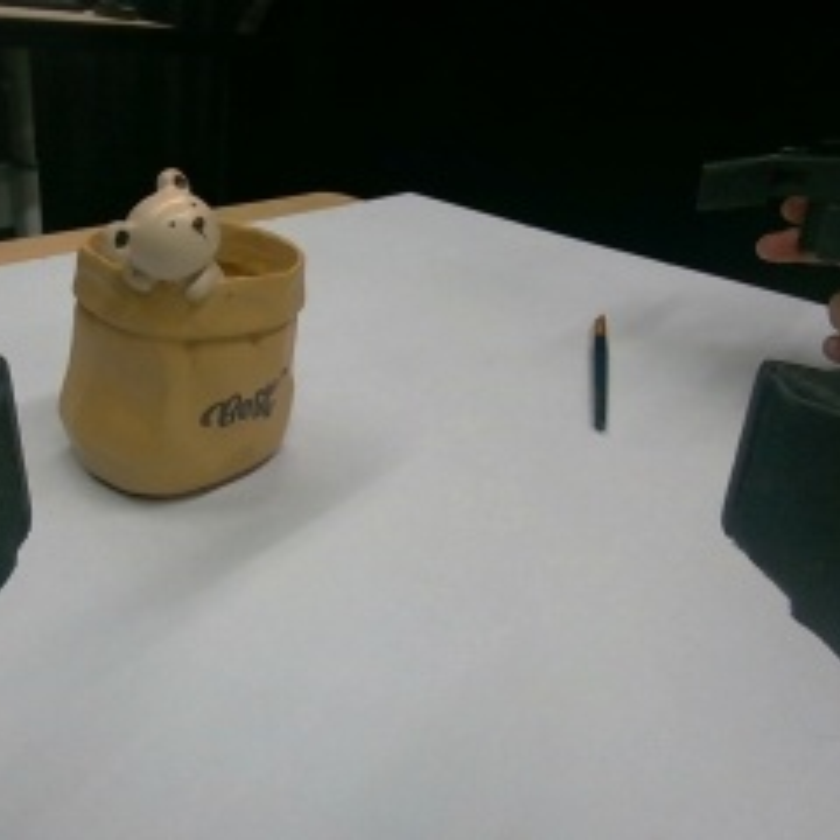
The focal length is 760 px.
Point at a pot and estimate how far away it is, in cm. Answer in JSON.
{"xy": [176, 376], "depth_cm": 23.7}
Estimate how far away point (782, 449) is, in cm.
8.3
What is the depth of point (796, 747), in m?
0.20
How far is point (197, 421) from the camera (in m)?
0.25
